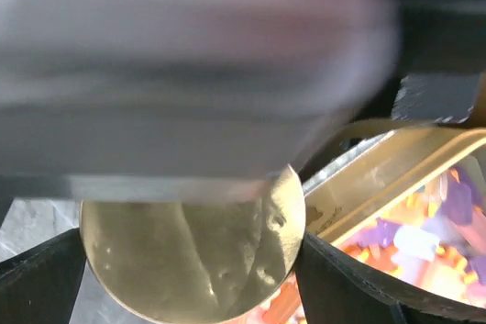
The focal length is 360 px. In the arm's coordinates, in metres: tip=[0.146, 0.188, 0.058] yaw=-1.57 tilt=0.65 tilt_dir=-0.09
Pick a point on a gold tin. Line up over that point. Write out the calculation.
Gold tin: pixel (354, 191)
Going straight down, the gripper lands at: (186, 239)
Offset right in the picture ≈ 0.084 m
Offset up in the picture ≈ 0.013 m
Picture right, in the arm's axes = (cos(yaw), sin(yaw)) = (cos(-1.57), sin(-1.57)) = (0.001, -1.000)
Picture up, in the arm's axes = (-sin(yaw), cos(yaw)) = (1.000, 0.001)
Move = offset right × picture right + offset up × picture up = 0.084 × (0.001, -1.000) + 0.013 × (1.000, 0.001) = (0.013, -0.084) m
New position = tip + move = (0.146, 0.188) + (0.013, -0.084) = (0.159, 0.104) m
Distance to move = √(0.013² + (-0.084)²) = 0.085 m
Lined up to begin with (within 0.02 m)? 0.085 ≥ 0.02, so no
